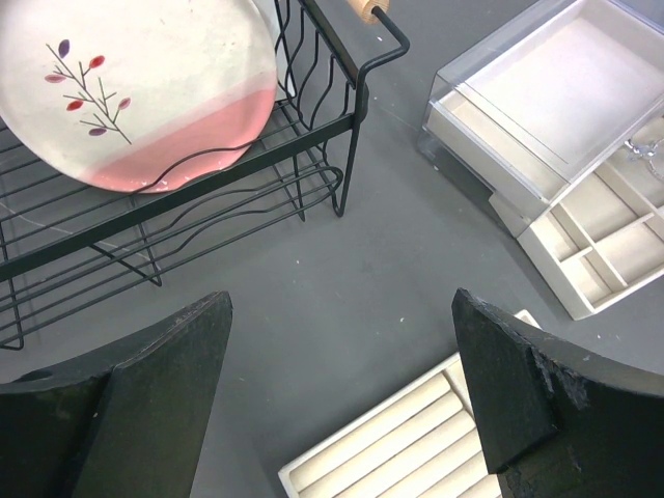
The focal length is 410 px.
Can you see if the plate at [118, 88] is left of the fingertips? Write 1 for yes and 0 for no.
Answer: 1
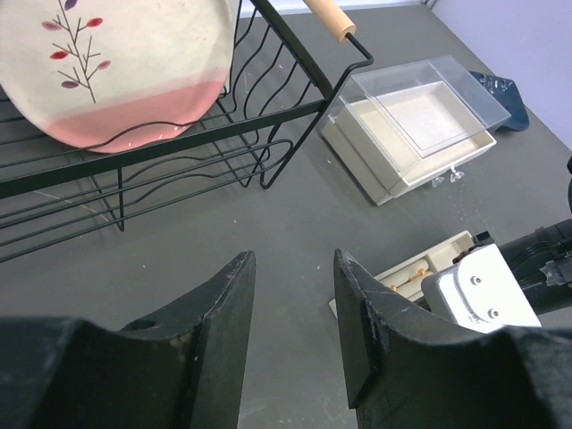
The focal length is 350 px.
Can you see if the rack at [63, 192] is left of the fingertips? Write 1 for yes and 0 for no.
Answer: 1
